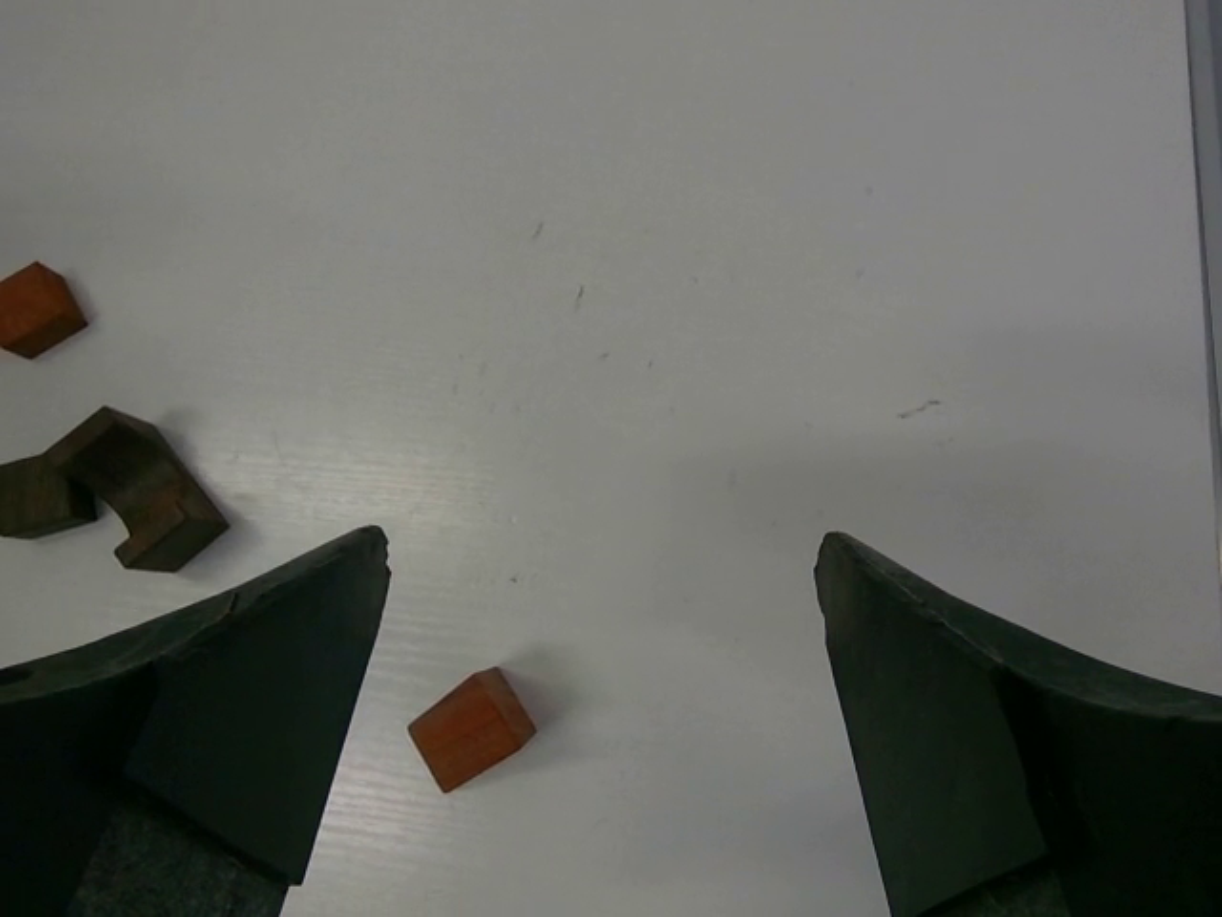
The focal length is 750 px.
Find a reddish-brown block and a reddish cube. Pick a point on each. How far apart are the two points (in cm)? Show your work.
Reddish-brown block: pixel (470, 726), depth ≈ 26.1 cm
Reddish cube: pixel (39, 308), depth ≈ 31.2 cm
Difference in the image plane ≈ 24.8 cm
Depth difference = 31.2 − 26.1 = 5.1 cm
Straight-line distance = √(difference in the image plane² + depth difference²) = √(24.8² + 5.1²) = 25.3 cm
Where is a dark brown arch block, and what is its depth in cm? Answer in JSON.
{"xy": [136, 491], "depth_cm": 29.5}
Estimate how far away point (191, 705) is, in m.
0.08
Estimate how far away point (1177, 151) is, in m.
0.33
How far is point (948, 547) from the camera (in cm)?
29.8
